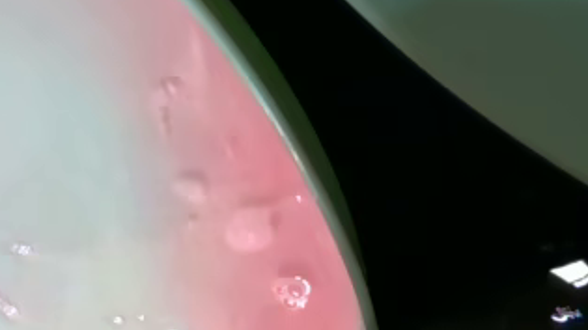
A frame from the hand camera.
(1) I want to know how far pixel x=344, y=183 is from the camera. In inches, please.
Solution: ~4.0 in
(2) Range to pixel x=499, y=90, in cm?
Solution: ~7.7 cm
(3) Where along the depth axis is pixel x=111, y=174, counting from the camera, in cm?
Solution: ~11.6 cm
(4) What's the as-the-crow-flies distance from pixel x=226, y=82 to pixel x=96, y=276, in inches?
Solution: ~2.3 in
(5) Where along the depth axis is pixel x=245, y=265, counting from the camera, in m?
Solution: ~0.112 m
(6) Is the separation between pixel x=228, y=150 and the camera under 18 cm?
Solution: Yes
